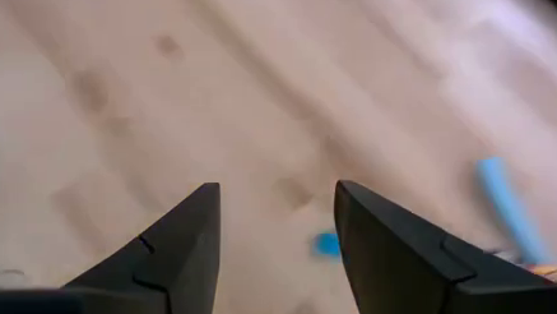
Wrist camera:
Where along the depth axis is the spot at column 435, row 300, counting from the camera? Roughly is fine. Its depth is about 6 cm.
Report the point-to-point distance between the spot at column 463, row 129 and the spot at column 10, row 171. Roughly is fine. Straight line: 34 cm.
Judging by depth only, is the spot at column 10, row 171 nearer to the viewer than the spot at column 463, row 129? Yes.
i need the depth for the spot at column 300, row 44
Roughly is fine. The depth is 33 cm.
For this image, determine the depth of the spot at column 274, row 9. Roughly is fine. 33 cm.
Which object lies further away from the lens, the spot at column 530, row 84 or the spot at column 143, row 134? The spot at column 530, row 84 is the farther one.
